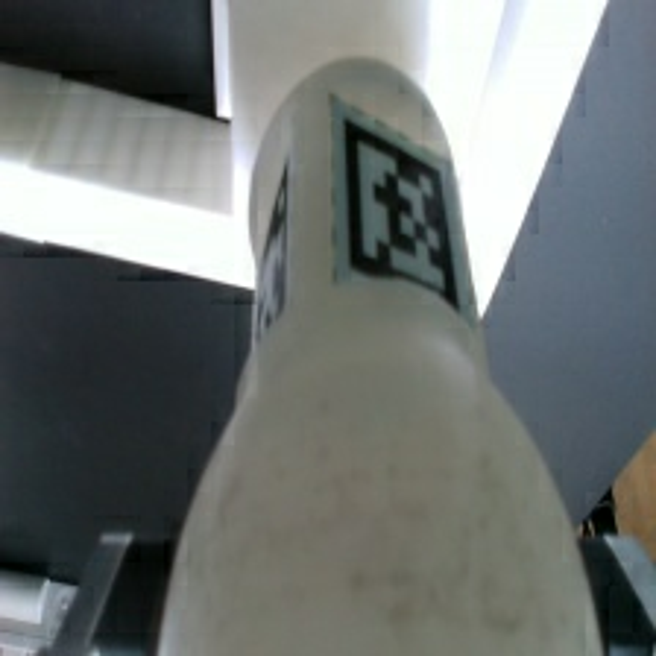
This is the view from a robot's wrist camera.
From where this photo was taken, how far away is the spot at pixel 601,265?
About 217 millimeters.
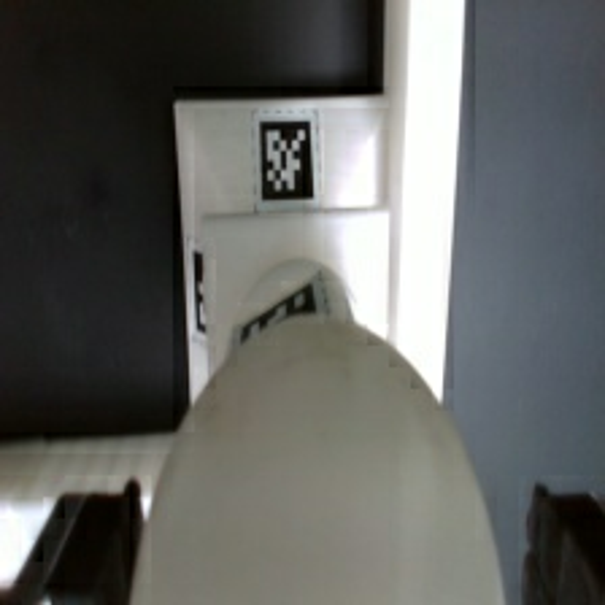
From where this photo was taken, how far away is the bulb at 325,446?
About 62 millimeters.
